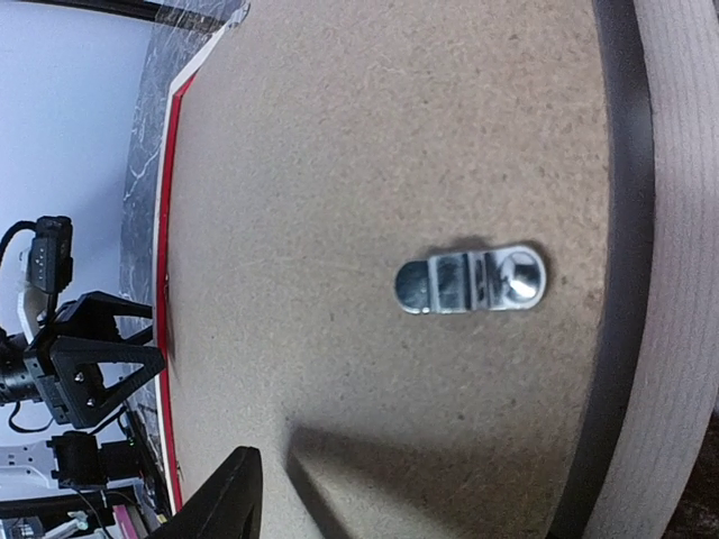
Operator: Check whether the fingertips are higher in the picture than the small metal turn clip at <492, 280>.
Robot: no
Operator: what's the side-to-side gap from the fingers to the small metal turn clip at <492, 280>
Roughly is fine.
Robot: 2 cm right
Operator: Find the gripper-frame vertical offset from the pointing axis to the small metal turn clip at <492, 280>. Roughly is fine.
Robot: 6 cm up
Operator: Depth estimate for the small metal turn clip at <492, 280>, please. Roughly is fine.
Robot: 6 cm
